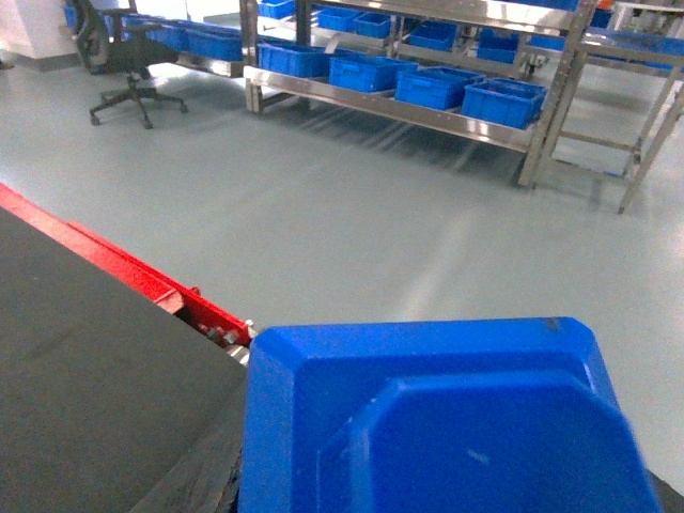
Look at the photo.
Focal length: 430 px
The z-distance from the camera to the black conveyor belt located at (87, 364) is 0.40 metres.
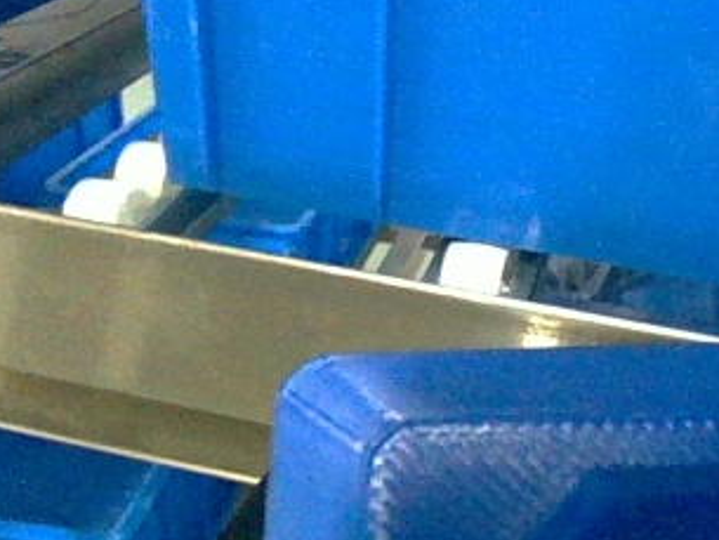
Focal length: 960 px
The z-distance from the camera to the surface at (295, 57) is 0.33 metres.
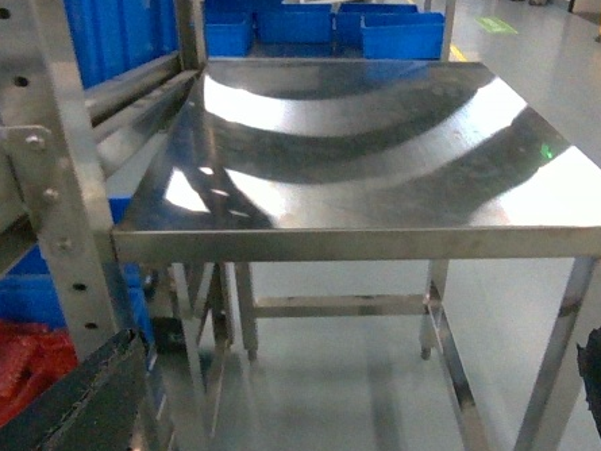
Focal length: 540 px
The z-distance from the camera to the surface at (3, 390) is 0.86 metres.
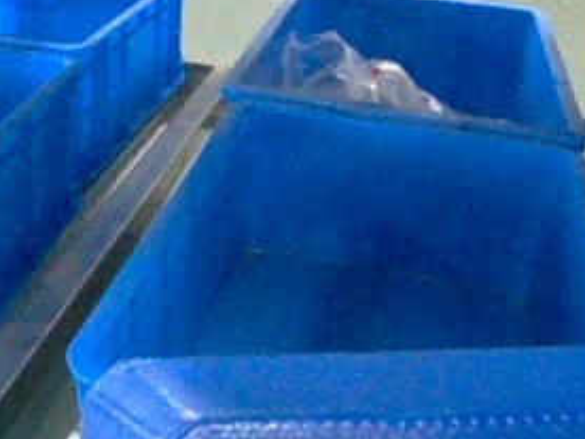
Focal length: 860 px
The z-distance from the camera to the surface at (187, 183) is 0.64 metres.
